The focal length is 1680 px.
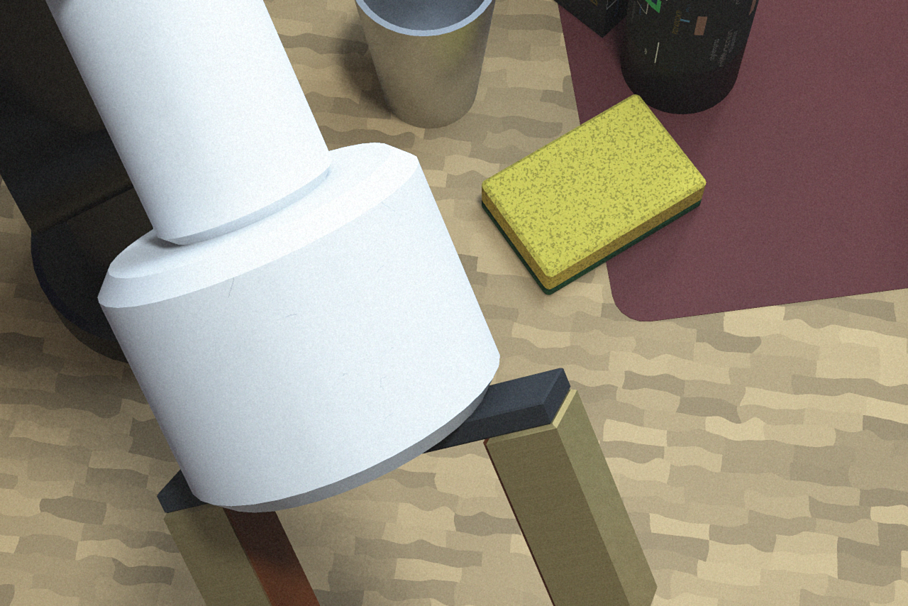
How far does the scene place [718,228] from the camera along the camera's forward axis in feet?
2.680

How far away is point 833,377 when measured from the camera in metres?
0.787

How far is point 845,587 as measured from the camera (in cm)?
74.8

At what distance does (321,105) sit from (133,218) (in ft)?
0.568

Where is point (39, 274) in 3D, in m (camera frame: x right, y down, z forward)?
(-0.191, -0.013, 0.776)

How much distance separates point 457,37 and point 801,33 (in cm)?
20.6

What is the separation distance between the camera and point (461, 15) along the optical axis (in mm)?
823

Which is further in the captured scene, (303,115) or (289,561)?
(289,561)

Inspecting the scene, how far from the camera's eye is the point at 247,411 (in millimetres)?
376

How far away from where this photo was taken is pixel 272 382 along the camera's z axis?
372 mm

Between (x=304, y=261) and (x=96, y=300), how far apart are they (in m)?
0.423

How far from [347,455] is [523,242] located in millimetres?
421

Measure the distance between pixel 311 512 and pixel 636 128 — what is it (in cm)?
24.0

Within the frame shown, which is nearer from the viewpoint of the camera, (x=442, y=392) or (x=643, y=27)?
(x=442, y=392)

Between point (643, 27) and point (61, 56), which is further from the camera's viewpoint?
point (643, 27)

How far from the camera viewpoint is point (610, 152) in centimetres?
80.7

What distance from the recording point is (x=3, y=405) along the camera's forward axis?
0.786 meters

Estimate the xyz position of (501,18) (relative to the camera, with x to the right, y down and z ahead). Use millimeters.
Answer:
(24, -147, 866)

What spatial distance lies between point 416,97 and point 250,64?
0.432m

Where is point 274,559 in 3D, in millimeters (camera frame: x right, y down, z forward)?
(-47, 68, 444)

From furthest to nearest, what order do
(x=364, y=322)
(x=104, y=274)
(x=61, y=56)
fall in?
(x=104, y=274) → (x=61, y=56) → (x=364, y=322)

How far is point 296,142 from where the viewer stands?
0.386m

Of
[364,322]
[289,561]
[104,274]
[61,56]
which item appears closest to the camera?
[364,322]
